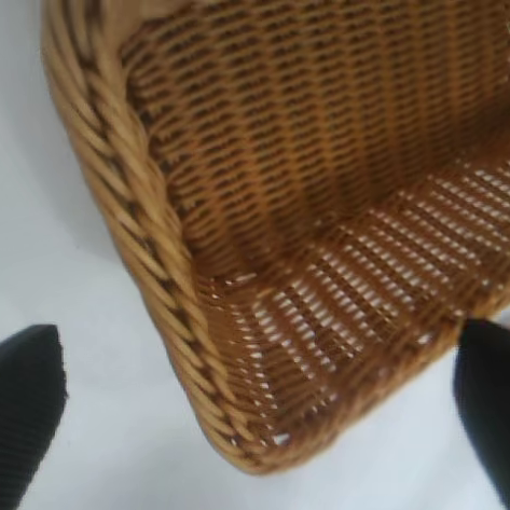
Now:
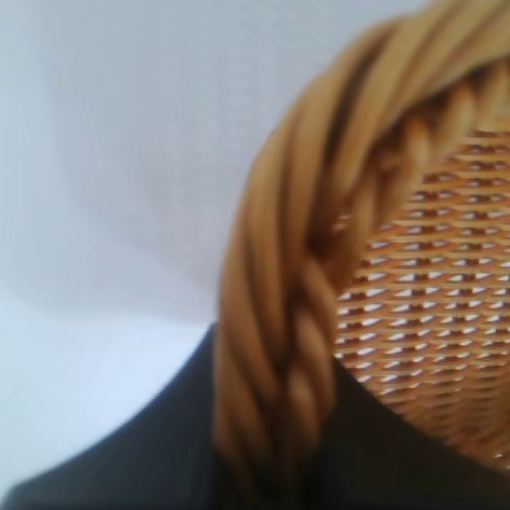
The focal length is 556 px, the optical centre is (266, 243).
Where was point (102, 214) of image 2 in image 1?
out of view
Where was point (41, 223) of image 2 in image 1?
out of view
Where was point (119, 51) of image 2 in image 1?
out of view
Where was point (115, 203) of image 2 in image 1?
out of view
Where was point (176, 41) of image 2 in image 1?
out of view
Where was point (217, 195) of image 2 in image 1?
out of view
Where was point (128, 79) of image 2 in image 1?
out of view
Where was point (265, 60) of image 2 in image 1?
out of view
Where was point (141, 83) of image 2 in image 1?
out of view
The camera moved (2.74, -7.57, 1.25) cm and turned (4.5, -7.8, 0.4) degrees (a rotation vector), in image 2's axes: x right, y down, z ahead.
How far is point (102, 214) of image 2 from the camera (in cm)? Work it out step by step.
Match in image 1: out of view, so can't triangulate
Estimated depth ~ 20.7 cm
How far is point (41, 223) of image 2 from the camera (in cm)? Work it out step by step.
Match in image 1: out of view, so can't triangulate
Estimated depth ~ 19.9 cm
